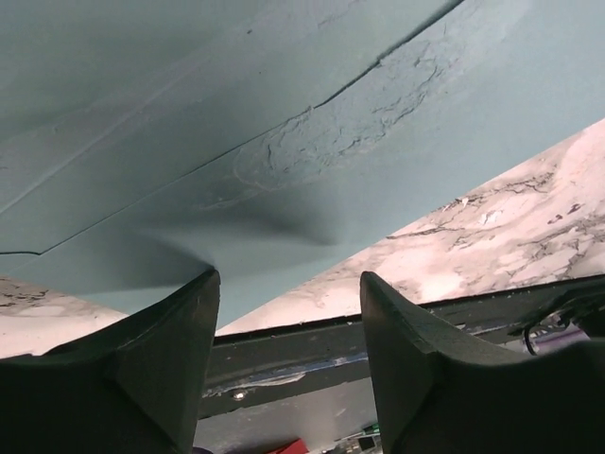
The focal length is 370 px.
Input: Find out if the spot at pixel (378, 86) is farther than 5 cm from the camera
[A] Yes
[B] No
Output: [A]
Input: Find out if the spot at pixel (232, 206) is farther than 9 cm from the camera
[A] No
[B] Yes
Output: [B]
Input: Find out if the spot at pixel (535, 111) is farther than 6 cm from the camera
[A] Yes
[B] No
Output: [A]
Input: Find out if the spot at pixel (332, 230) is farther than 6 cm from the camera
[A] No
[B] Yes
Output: [B]
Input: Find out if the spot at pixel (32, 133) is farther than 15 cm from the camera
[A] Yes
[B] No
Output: [B]
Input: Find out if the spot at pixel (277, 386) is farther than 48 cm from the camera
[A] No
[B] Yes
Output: [A]
